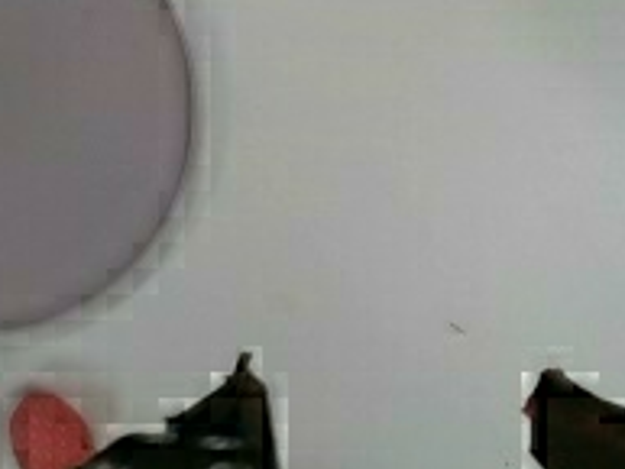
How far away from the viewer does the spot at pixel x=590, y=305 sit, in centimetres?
56.3 cm
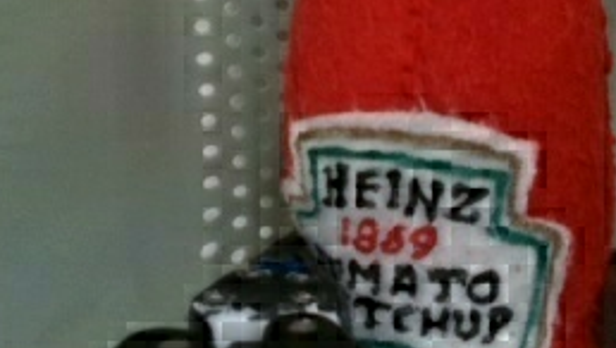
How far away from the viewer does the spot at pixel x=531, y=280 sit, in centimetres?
13.5 cm
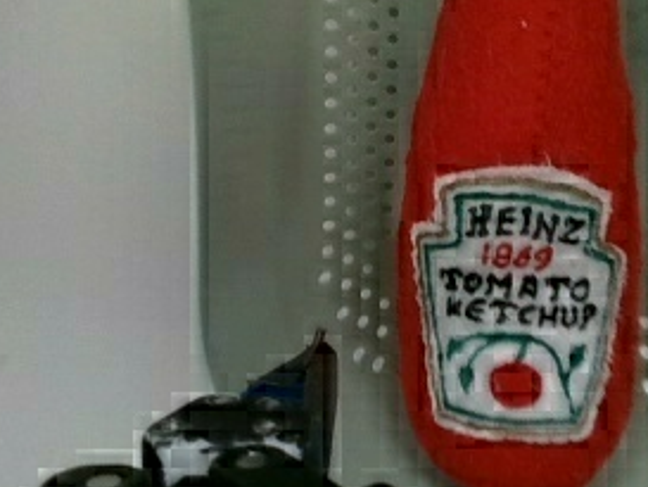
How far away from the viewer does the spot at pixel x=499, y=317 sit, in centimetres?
18.0 cm
